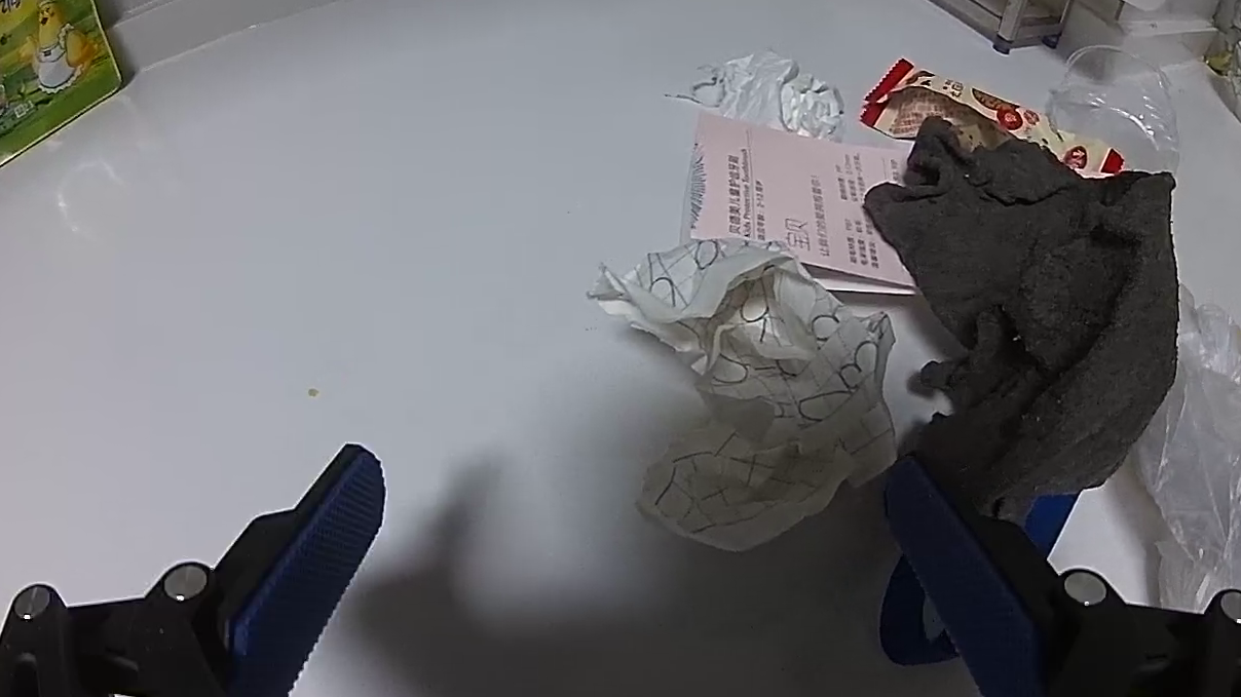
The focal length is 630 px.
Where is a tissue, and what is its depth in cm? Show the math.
Position in the image: (788, 368)
Edge pixels: (724, 240), (790, 527)
Size in the image = sqrt((790 - 724)**2 + (527 - 240)**2) = 294 px
Physical size ~ 6.8 cm
Depth = focal length * physical size / size in the image = 630 * 6.8 / 294 = 14.6 cm
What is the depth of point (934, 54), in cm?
33.0
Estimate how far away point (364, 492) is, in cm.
10.0
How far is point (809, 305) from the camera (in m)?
0.14
